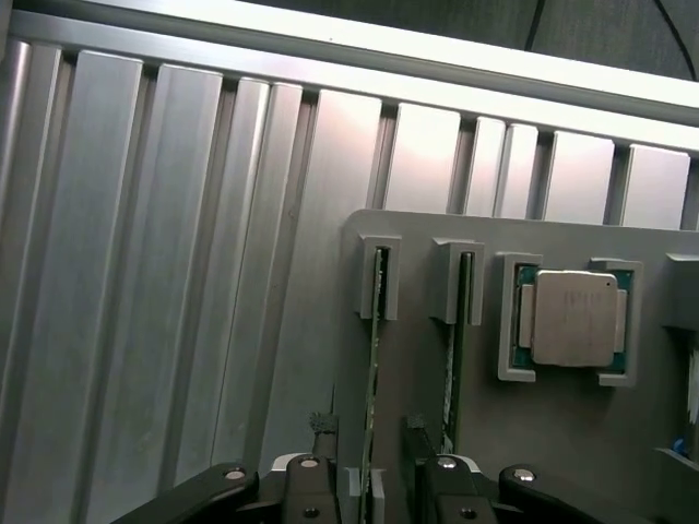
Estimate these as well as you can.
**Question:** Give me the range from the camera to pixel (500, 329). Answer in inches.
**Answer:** Depth: 7.7 in.

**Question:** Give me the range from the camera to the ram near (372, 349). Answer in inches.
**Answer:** Depth: 7.2 in.

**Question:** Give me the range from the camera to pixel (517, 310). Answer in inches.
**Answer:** Depth: 7.7 in.

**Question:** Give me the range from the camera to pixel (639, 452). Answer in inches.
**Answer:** Depth: 8.2 in.

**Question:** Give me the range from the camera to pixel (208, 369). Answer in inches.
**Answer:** Depth: 8.1 in.

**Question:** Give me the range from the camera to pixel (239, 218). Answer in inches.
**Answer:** Depth: 8.1 in.

